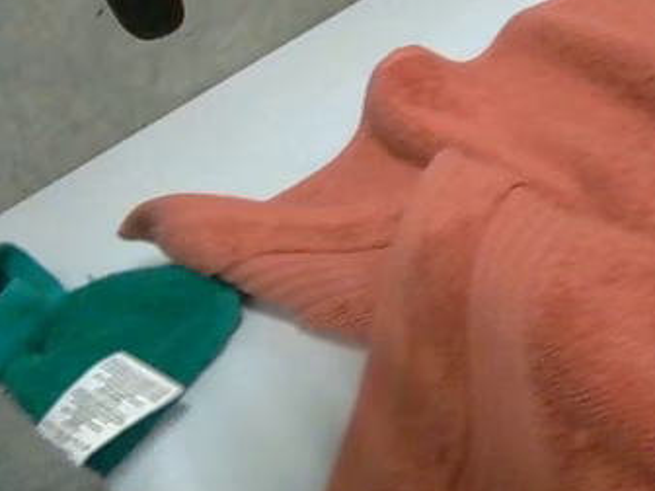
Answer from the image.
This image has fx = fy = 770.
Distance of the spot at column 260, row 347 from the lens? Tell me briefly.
Maybe 339 mm.
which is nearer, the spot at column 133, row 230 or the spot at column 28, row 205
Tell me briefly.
the spot at column 133, row 230
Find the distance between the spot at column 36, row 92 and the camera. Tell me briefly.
Roughly 640 mm.
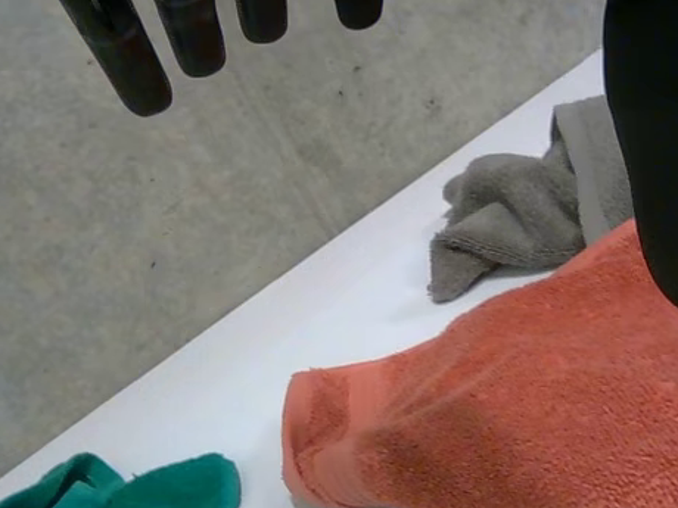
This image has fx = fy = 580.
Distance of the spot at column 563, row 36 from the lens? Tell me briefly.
Maybe 854 mm.
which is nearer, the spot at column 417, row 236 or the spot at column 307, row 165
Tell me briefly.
the spot at column 417, row 236
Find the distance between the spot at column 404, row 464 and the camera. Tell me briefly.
Roughly 262 mm.
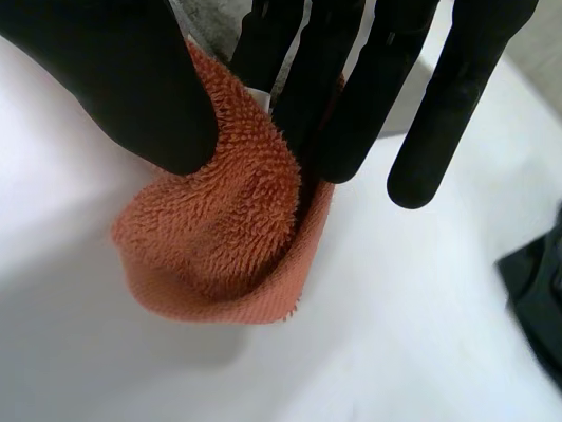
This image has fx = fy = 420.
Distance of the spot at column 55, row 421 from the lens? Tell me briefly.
Maybe 156 mm.
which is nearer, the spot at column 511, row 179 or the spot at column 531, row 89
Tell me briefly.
the spot at column 511, row 179
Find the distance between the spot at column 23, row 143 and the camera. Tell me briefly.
Roughly 184 mm.
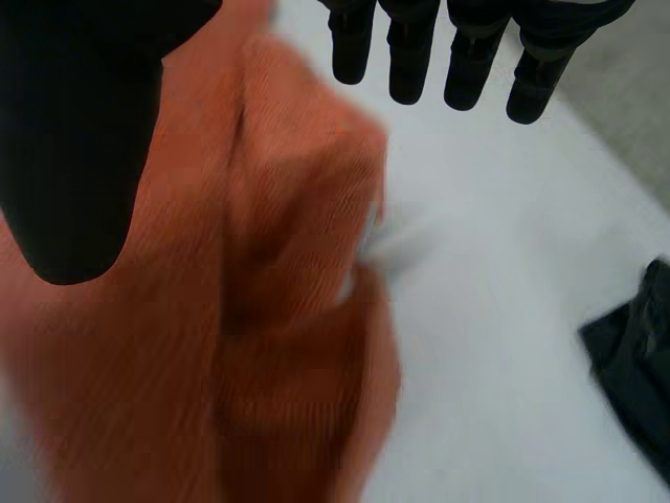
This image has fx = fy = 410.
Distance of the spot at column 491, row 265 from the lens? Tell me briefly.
Maybe 315 mm.
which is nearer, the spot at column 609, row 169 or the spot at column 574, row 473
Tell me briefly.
the spot at column 574, row 473
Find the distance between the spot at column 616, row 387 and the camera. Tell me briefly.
Roughly 281 mm.
